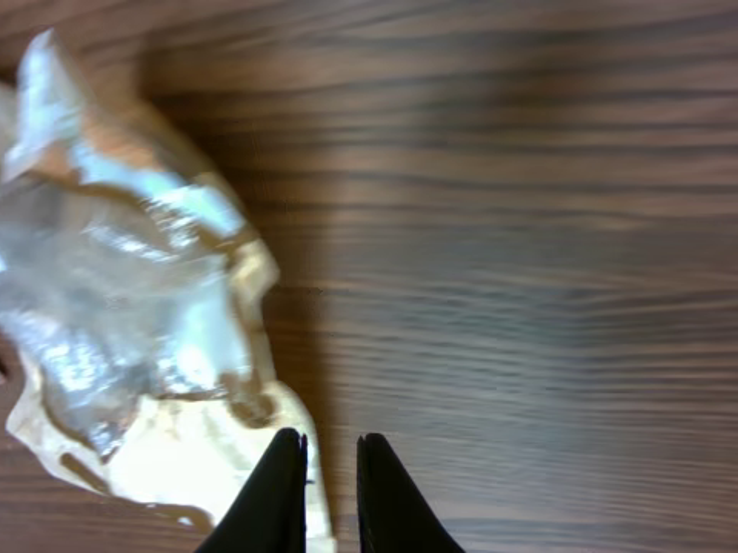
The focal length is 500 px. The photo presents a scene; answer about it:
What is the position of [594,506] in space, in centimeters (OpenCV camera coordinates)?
(7.7, 7.9, 17.4)

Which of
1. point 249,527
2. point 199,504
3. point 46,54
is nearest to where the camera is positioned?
point 249,527

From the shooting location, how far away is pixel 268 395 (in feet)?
0.512

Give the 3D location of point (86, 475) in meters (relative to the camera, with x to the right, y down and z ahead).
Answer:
(-0.110, 0.078, 0.188)

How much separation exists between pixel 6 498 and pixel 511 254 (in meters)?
0.306

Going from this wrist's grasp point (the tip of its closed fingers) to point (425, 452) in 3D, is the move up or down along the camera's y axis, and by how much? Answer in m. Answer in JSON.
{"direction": "down", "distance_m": 0.029}

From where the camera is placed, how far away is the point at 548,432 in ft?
0.541

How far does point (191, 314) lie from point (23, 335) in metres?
0.059

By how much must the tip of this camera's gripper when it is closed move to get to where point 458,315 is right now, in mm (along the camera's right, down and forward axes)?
(32, -23, 59)

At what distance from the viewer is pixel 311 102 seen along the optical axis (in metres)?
0.135

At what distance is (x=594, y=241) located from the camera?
0.135m

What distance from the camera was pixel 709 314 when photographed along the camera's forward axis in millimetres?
136

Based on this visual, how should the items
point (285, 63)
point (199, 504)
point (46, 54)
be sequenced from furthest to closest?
point (199, 504) → point (285, 63) → point (46, 54)

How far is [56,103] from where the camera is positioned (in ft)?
0.366

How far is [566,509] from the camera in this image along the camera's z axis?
0.581ft

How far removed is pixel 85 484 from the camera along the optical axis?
194 mm

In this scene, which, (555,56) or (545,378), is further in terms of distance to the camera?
(545,378)

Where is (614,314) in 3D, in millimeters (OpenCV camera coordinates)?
(68, 11, 142)

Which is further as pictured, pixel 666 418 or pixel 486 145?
pixel 666 418

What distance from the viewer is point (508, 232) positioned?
13.9 cm

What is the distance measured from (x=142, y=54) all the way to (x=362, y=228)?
8.0 cm

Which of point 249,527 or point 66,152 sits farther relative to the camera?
point 66,152

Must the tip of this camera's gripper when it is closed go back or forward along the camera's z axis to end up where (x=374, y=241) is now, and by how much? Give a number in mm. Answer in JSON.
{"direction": "forward", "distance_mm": 54}

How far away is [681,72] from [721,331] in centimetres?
6.9

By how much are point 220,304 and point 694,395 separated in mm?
138

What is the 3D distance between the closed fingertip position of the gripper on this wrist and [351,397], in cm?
8.3

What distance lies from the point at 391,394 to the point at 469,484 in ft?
0.153
